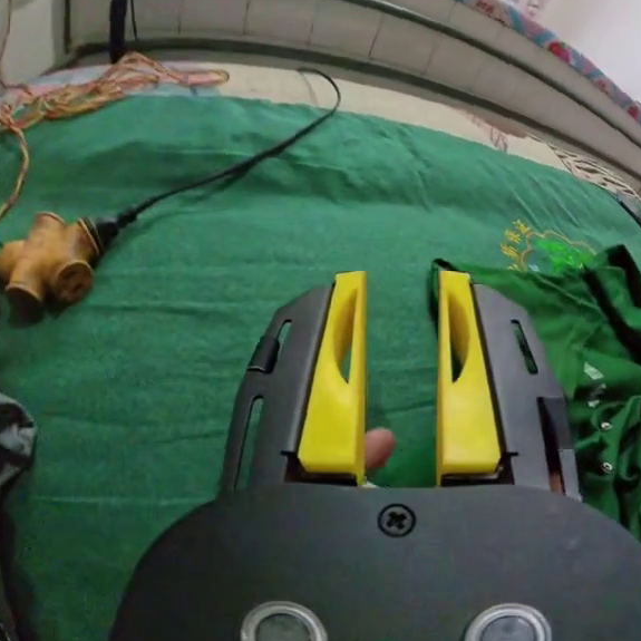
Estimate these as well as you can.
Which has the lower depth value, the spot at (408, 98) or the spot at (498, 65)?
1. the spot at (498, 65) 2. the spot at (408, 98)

2. the spot at (408, 98)

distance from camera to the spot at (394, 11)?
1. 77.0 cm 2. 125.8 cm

1. 77.0 cm

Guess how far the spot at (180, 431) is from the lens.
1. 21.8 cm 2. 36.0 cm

1. 21.8 cm

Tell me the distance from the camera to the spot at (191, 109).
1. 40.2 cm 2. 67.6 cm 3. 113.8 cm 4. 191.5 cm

1. 40.2 cm

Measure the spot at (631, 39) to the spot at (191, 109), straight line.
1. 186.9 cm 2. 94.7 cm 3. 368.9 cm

3. 368.9 cm

